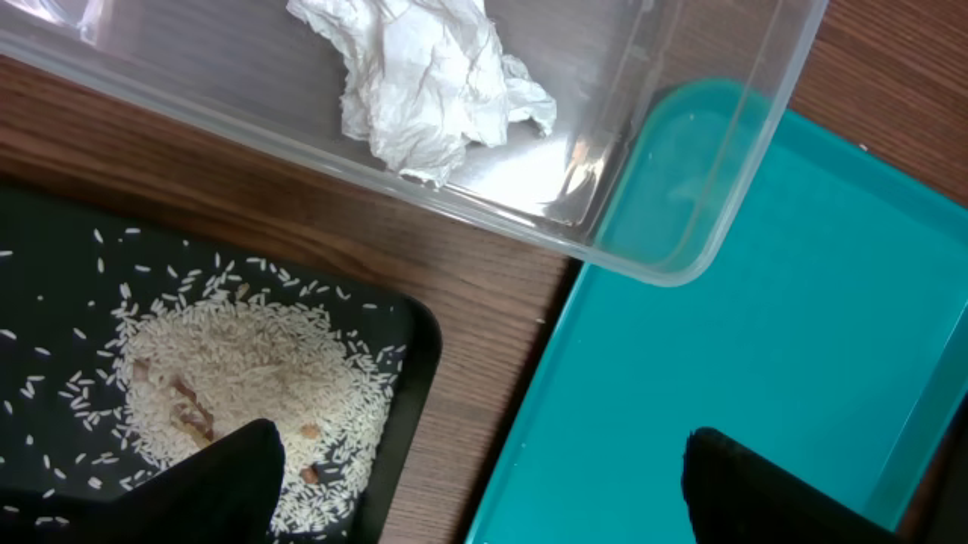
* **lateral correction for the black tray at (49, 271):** Left.
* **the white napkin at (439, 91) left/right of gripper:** Left.
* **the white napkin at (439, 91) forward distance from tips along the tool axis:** 0.16 meters.
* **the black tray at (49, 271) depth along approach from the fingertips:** 0.13 meters.
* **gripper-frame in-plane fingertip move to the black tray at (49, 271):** 0.20 meters left, then 0.03 meters down.
